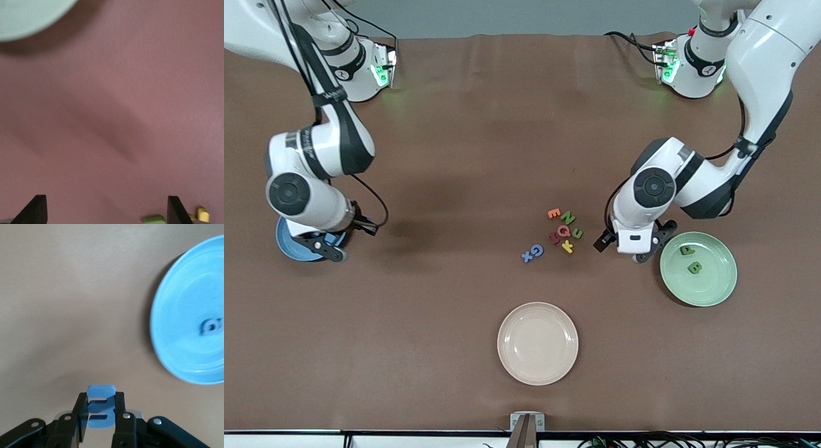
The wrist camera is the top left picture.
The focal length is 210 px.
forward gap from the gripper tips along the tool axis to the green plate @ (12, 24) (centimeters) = 3.1
